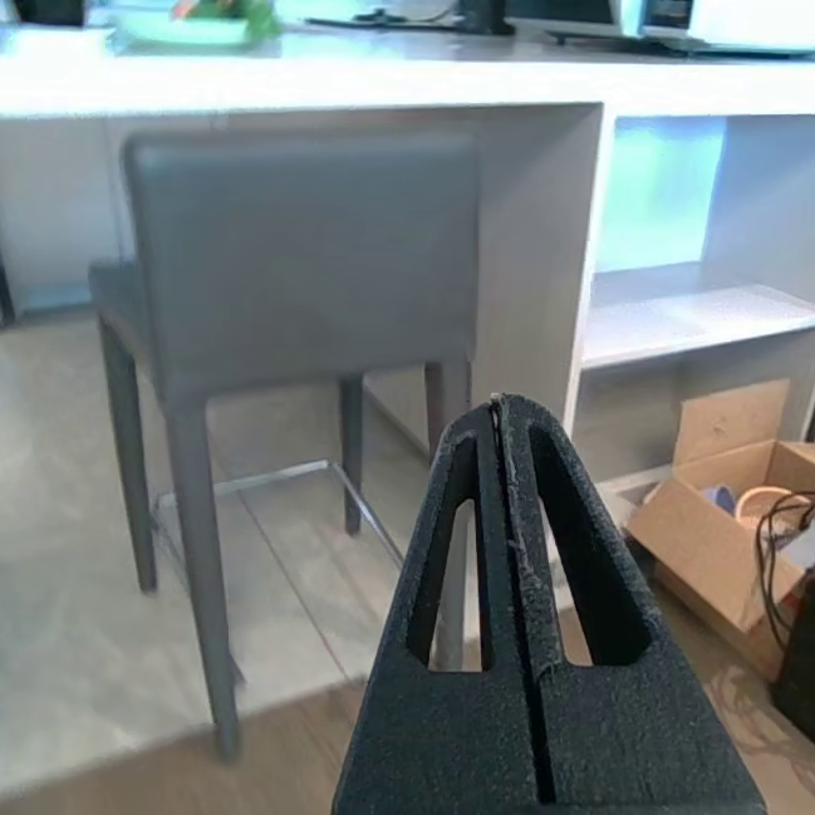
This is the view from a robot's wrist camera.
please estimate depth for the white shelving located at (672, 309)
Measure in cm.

140.7 centimeters

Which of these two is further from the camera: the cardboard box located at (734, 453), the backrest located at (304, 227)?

the cardboard box

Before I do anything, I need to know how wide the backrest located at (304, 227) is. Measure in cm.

25.7 centimeters

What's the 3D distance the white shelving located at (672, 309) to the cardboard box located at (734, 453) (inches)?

11.3 inches

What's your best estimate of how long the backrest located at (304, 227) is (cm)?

36.7 centimeters

